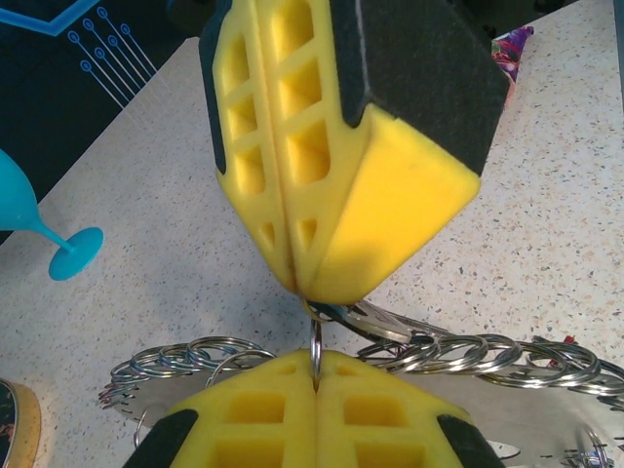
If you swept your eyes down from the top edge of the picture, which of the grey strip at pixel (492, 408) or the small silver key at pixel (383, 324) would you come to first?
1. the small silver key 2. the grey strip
1
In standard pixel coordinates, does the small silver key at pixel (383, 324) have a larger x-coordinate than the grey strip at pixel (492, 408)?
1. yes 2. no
2
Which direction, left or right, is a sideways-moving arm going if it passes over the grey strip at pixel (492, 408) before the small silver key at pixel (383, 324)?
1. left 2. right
1
